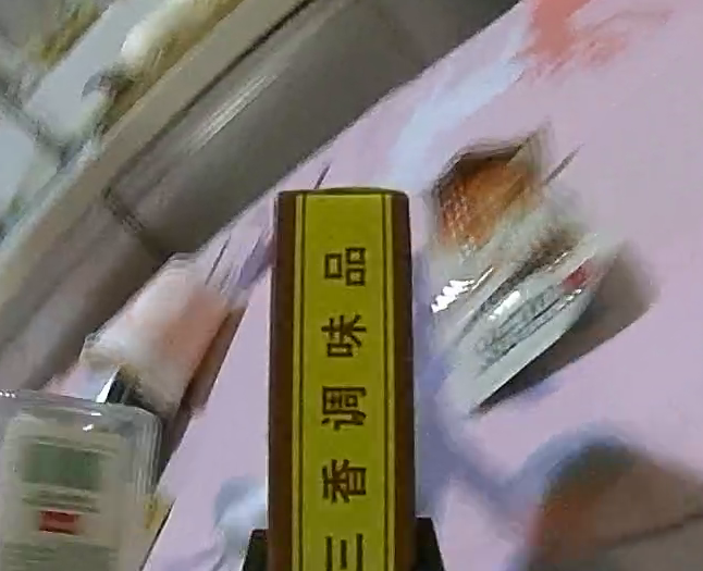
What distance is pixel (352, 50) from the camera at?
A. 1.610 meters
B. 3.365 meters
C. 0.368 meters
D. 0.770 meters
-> D
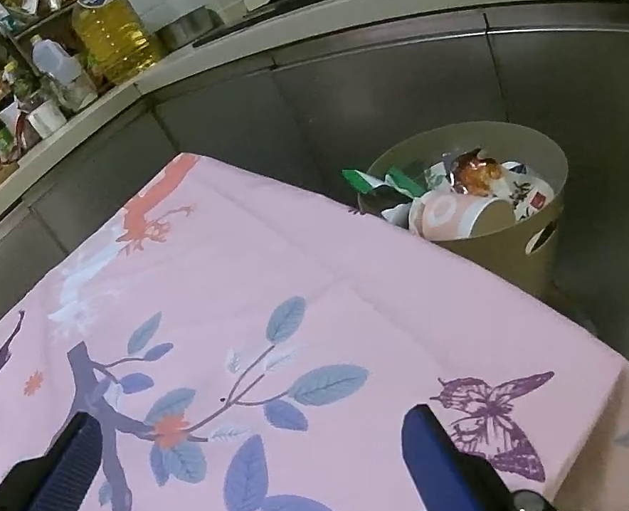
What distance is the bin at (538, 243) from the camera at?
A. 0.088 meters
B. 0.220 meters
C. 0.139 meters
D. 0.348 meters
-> D
